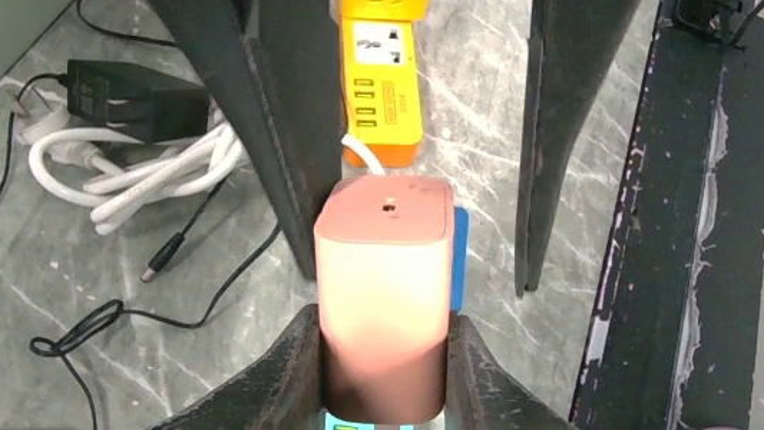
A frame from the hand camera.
Is the separation between the pink plug adapter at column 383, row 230 and the tool tip below 6 cm? True or false? Answer: true
